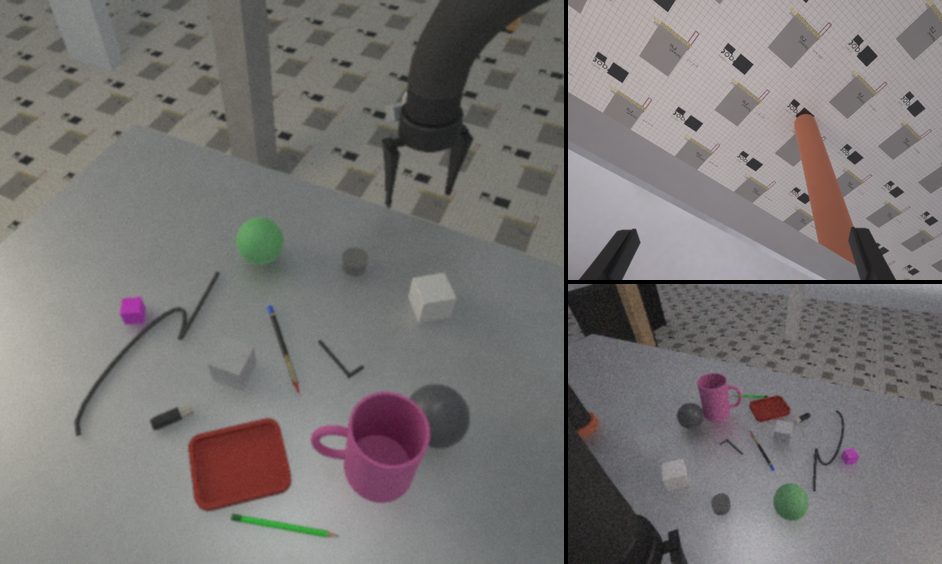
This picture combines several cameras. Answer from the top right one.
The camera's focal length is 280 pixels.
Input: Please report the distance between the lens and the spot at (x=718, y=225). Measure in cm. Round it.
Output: Depth: 14 cm.
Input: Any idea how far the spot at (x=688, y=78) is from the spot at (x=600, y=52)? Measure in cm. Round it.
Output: Just about 30 cm.
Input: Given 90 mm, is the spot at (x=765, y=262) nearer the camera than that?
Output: No.
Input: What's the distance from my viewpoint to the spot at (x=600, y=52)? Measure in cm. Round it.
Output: Roughly 99 cm from the viewpoint.
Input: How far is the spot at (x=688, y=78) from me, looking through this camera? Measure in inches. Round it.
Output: Estimated at 40 in.
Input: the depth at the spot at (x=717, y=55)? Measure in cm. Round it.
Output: It's roughly 98 cm from the lens.
